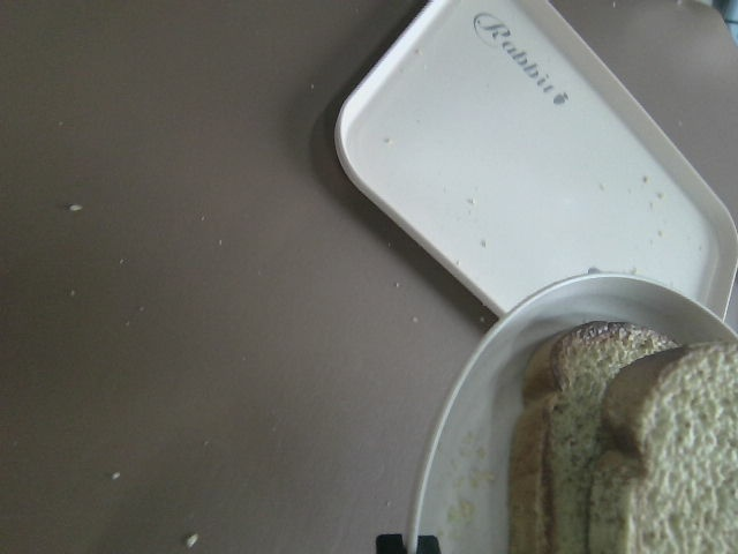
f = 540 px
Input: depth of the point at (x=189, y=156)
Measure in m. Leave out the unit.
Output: 0.252
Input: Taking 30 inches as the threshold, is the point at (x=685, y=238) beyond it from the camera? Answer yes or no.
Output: no
